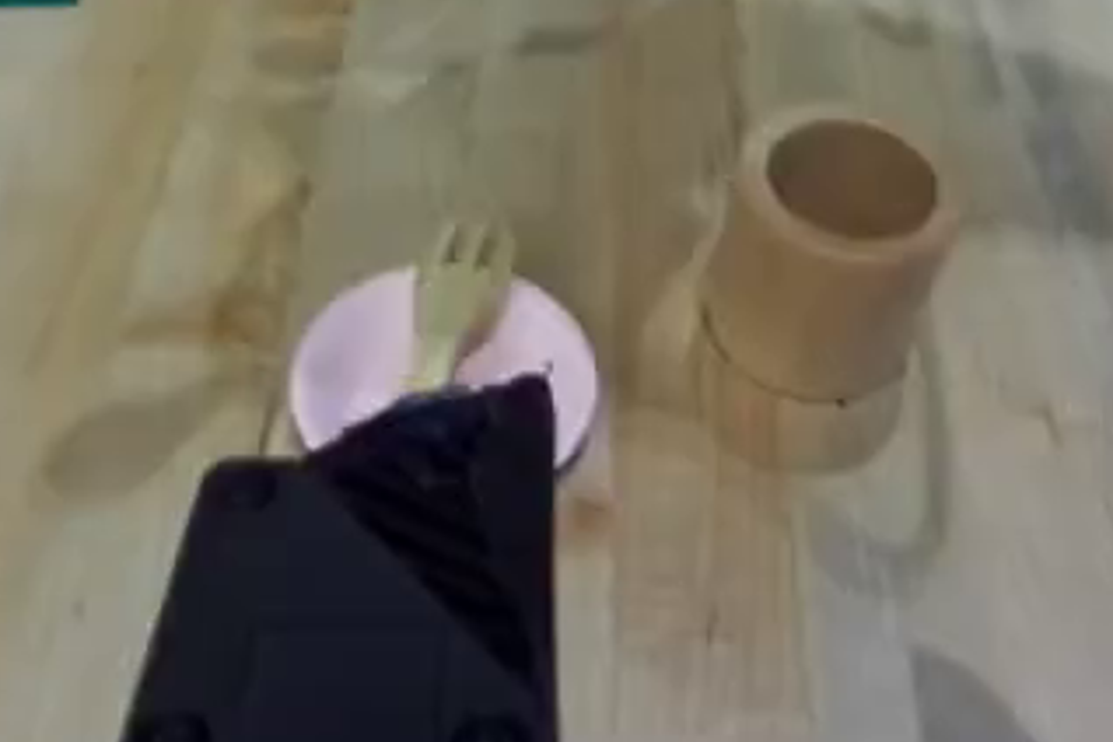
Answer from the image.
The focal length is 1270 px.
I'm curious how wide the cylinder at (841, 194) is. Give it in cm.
~5.4 centimeters
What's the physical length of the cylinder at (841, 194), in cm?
~7.6 centimeters
